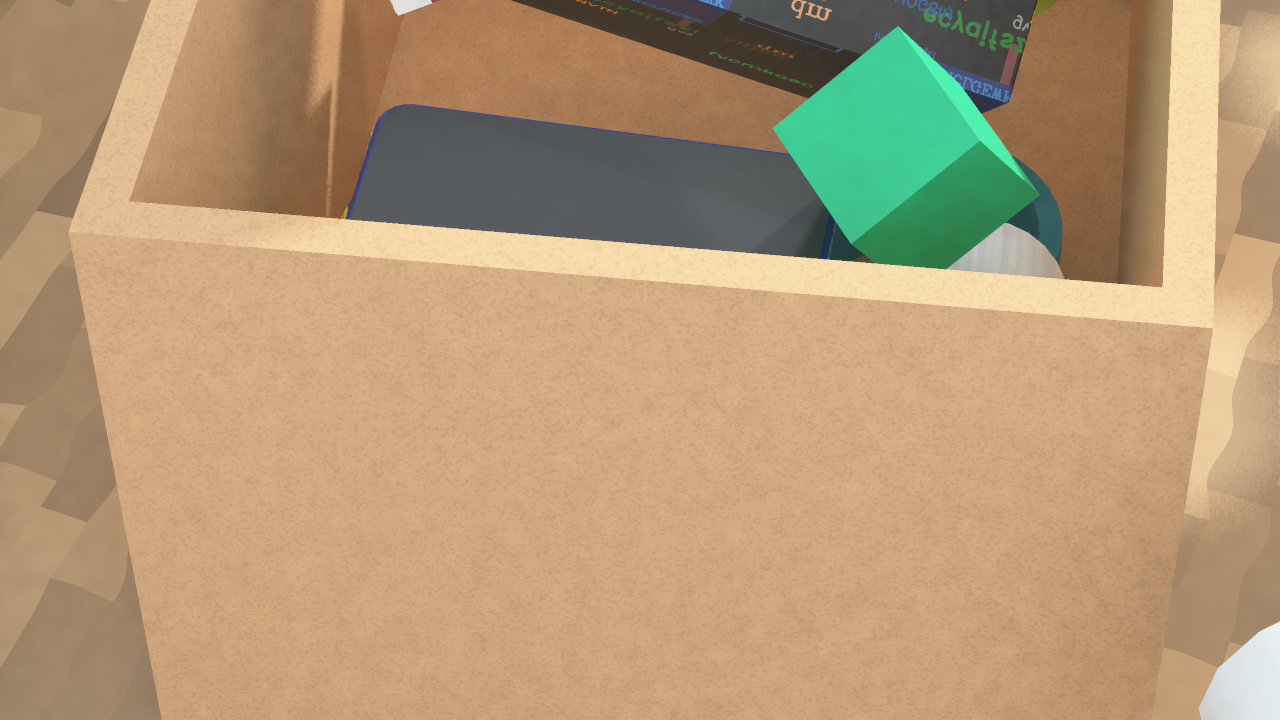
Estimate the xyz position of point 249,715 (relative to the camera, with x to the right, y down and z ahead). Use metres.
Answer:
(-0.120, 0.109, 1.036)

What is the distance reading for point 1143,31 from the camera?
1140 mm

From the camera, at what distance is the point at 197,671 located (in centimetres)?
102.3

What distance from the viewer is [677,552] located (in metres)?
0.952

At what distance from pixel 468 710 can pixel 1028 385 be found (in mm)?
227

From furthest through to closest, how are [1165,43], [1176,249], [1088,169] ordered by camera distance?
[1088,169]
[1165,43]
[1176,249]

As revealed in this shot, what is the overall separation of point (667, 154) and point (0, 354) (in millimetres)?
280

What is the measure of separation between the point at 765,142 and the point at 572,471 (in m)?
0.322

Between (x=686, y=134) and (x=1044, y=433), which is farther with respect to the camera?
(x=686, y=134)

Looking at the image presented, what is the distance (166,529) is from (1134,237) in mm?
321

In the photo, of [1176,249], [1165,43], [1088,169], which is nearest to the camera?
[1176,249]

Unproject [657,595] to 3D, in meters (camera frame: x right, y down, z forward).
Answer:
(0.005, 0.068, 0.967)

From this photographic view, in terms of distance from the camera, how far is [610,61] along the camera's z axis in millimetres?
1260

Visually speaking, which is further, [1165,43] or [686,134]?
[686,134]

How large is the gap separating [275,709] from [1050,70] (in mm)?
406

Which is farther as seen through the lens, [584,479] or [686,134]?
[686,134]

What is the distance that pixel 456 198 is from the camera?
3.304ft

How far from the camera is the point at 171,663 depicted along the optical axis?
3.352 ft

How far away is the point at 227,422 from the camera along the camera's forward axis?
0.937m

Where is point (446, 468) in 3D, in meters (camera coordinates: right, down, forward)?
(-0.054, 0.030, 0.939)

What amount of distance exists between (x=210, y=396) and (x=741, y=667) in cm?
17.8

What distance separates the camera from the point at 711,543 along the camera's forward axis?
3.109ft

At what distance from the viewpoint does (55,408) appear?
1.147 m
